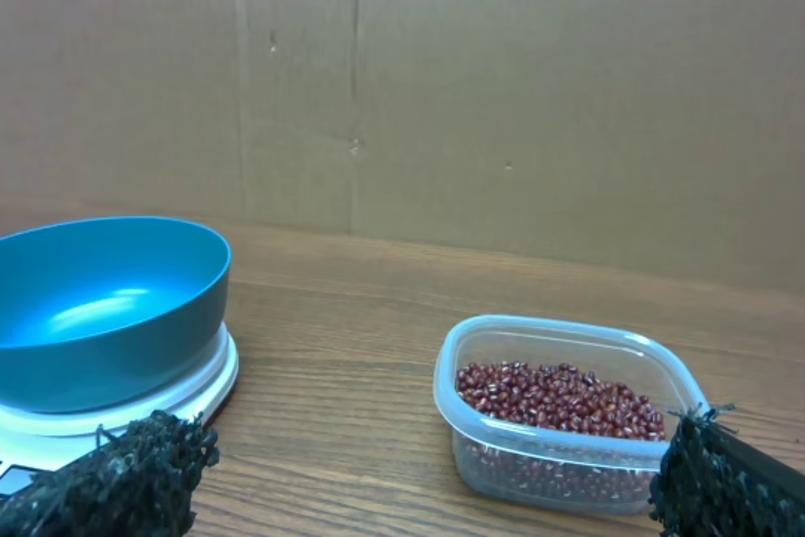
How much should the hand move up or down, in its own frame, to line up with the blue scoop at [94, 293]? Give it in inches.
3.9 in down.

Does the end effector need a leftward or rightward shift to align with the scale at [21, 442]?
Left.

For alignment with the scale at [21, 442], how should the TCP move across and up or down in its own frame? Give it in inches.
9.3 in left, 5.2 in down.

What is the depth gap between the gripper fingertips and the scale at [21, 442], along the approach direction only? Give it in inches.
5.2 in.

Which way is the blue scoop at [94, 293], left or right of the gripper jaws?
Left.

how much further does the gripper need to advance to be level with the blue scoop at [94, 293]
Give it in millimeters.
249 mm.

